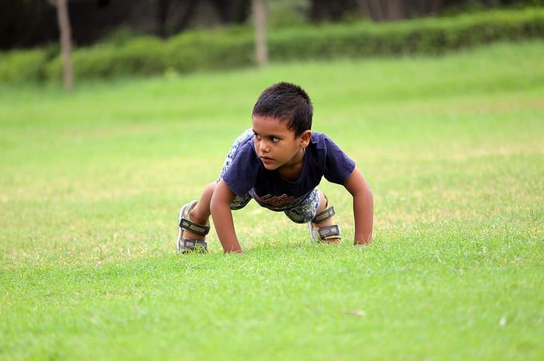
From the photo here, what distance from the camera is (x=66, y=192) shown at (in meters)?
10.4

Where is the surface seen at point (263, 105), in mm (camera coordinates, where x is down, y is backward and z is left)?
(-471, -4766, 51)

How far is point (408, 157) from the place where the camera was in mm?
11898

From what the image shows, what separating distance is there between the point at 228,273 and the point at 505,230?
2.27 m

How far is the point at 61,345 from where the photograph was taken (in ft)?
11.1

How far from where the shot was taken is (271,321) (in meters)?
3.46

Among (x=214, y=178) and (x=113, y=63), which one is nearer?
(x=214, y=178)

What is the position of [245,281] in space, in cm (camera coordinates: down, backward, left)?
(55, -416, 15)

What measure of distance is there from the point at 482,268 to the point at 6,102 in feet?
78.8

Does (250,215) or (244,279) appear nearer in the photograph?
(244,279)

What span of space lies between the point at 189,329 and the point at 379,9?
30823 mm

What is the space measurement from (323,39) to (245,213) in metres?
19.4

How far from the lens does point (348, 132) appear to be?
15.9m

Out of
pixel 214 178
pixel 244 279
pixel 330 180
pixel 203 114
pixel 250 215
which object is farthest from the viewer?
pixel 203 114

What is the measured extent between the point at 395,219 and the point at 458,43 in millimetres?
20375

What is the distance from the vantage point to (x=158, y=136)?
685 inches

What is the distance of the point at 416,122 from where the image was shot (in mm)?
16656

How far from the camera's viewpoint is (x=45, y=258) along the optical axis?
237 inches

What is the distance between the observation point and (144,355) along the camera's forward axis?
10.5 ft

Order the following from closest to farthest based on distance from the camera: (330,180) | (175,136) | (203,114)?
1. (330,180)
2. (175,136)
3. (203,114)

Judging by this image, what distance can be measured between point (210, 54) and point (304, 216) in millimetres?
22589

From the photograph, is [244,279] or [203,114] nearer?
[244,279]

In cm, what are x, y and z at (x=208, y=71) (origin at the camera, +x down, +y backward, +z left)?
(-397, -2761, 229)
